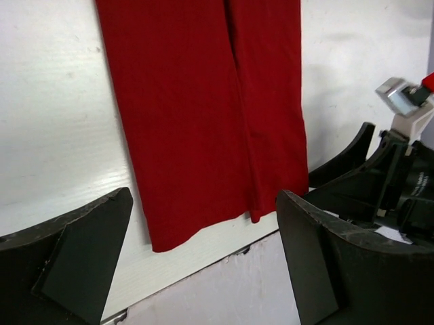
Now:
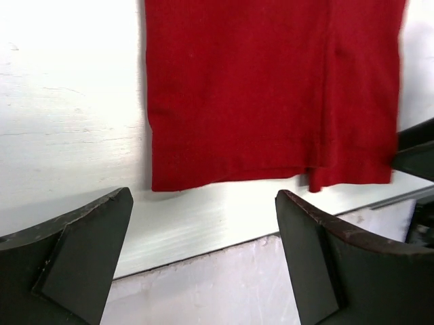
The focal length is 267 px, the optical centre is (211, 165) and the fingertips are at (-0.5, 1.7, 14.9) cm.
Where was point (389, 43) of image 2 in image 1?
[292, 114]
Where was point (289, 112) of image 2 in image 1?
[231, 180]
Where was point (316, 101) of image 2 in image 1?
[246, 170]
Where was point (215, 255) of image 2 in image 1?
[194, 276]
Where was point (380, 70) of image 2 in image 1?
[288, 133]
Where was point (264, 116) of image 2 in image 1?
[215, 188]
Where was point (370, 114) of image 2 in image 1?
[286, 163]
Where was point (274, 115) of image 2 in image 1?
[221, 185]
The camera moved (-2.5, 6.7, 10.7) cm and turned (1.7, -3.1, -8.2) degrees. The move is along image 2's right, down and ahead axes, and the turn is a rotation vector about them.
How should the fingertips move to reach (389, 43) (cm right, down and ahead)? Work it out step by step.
Same point in image 1: (292, 114)
Lens distortion: small
With the camera's turn undone = (292, 114) rotated by (-1.7, 3.1, 8.2) degrees = (314, 135)
Shift in y = 135 - 43 = 92 px
Pixels from centre = 135 - 165 = -30 px
Depth = (focal length · move down - pixels from centre · move ahead) / shift = (267 · 6.7 - (-30) · 10.7) / 92 = (1788.9 - (-321)) / 92 = 2109.9 / 92 = 22.9 cm
Right of the camera ≈ 15.5 cm
Down from the camera ≈ -10.6 cm
From the fingertips = (right, down, depth) - fingertips = (15.5, -10.6, 22.9) - (-0.5, 1.7, 14.9) = (16.0, -12.3, 8.0) cm
Between the fingers? no
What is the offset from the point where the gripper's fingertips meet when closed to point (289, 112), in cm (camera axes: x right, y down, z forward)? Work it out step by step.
Same point in image 1: (231, 180)
Lens distortion: small
With the camera's turn undone = (231, 180) rotated by (-1.7, 3.1, 8.2) degrees = (243, 192)
Shift in y = 192 - 112 = 80 px
Pixels from centre = 192 - 165 = 27 px
Depth = (focal length · move down - pixels from centre · move ahead) / shift = (267 · 6.7 - 27 · 10.7) / 80 = (1788.9 - 288.9) / 80 = 1500 / 80 = 18.8 cm
Right of the camera = (x - centre x) · depth / focal length = (289 - 211) · 18.8 / 267 = 5.5 cm
Down from the camera = (y - centre y) · depth / focal length = (112 - 165) · 18.8 / 267 = -3.7 cm
From the fingertips = (right, down, depth) - fingertips = (5.5, -3.7, 18.8) - (-0.5, 1.7, 14.9) = (6.0, -5.4, 3.9) cm
Between the fingers? no
